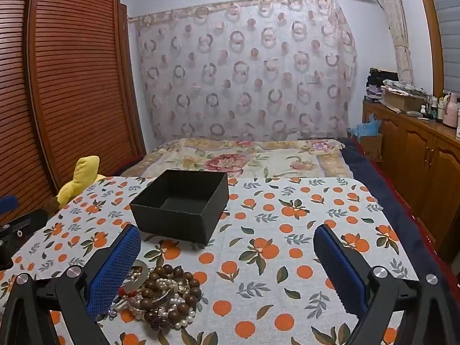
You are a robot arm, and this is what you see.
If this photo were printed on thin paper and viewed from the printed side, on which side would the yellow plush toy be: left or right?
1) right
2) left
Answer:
2
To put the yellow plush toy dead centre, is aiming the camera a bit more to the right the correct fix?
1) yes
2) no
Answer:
2
